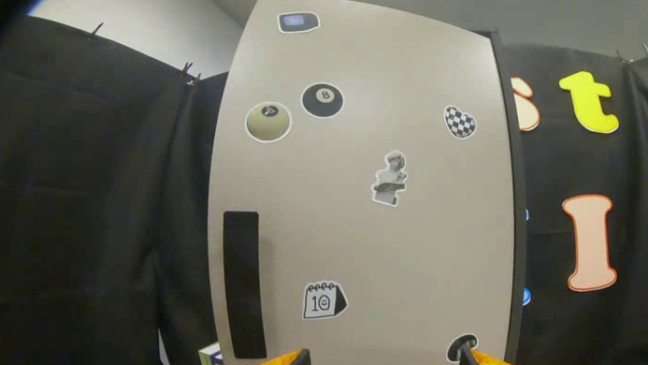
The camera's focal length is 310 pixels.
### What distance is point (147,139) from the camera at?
104.9 centimeters

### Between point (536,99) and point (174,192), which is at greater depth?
point (174,192)

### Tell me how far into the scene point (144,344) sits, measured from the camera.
79.6 centimeters

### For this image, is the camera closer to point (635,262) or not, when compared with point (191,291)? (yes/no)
yes

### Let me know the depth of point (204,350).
54.9 centimeters

